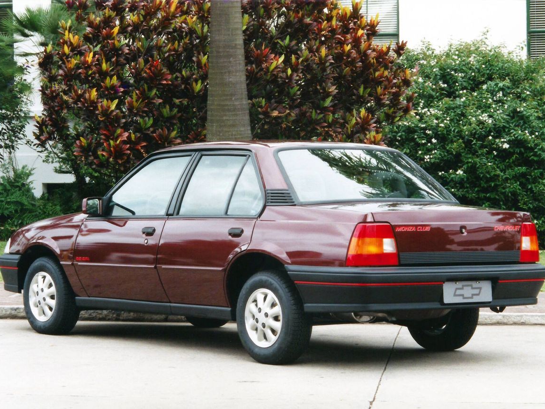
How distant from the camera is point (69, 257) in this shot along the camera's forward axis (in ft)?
27.7

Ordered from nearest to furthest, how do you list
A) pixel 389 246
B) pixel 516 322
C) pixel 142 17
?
pixel 389 246
pixel 516 322
pixel 142 17

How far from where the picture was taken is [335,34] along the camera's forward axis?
12710 millimetres

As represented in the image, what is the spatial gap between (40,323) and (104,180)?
985 centimetres

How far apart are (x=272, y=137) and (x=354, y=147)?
5447 mm

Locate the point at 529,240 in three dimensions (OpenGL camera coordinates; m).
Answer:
(1.88, -0.26, -6.99)

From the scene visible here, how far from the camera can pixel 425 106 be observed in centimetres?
1836

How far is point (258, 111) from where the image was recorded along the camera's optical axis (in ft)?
40.8

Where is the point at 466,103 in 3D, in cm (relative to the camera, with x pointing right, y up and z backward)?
(361, 189, -1781)

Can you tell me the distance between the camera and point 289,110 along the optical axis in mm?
12351

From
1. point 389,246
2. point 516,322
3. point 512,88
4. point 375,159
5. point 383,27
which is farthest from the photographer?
point 383,27

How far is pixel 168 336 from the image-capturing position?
8.77 metres

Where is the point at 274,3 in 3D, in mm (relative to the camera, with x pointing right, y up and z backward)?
(25, 2619, -12453)

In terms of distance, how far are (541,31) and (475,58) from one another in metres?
3.87

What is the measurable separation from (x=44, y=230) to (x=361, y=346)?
3080 millimetres

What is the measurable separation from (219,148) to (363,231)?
1807mm

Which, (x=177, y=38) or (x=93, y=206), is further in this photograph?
(x=177, y=38)

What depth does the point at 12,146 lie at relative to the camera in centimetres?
2062

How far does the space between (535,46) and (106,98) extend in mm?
12920

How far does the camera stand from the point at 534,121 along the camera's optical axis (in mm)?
17400

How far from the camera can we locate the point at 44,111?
498 inches

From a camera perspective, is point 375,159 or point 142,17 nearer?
point 375,159
